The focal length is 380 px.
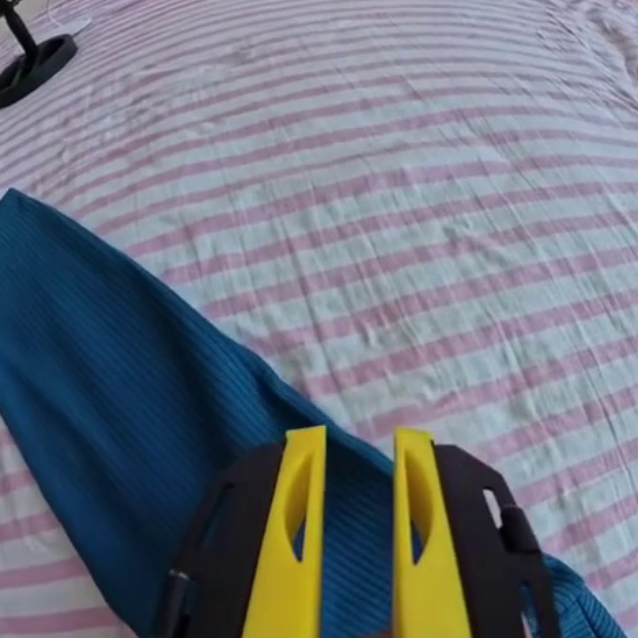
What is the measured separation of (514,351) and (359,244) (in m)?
0.114

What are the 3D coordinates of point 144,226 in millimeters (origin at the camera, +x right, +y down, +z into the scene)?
(-122, -71, 262)

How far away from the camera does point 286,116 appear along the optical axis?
30.4cm

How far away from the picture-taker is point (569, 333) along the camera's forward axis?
20.6 cm

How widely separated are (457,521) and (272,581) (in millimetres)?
43

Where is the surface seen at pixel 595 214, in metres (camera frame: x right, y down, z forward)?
(0.204, -0.094, 0.247)

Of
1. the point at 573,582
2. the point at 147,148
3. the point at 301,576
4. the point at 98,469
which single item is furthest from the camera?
the point at 147,148

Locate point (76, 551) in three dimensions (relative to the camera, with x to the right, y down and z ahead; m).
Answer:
(-0.148, 0.122, 0.170)

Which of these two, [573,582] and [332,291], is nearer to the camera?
[573,582]

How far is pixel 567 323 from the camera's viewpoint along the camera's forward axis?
21.0 centimetres

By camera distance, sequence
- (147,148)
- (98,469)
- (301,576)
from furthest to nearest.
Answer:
1. (147,148)
2. (98,469)
3. (301,576)

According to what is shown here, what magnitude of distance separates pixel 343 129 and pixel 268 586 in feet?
1.008

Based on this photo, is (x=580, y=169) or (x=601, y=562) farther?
(x=580, y=169)

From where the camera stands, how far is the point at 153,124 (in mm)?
325

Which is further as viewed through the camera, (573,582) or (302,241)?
(302,241)

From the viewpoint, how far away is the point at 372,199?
0.258 meters

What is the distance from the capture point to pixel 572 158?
274mm

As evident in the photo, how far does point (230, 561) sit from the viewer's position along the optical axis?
0.066 metres

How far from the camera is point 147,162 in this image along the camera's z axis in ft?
0.976

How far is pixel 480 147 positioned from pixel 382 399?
0.220 m

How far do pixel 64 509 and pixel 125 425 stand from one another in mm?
69

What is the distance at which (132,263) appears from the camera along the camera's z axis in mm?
242

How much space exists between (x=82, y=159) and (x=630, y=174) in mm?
490
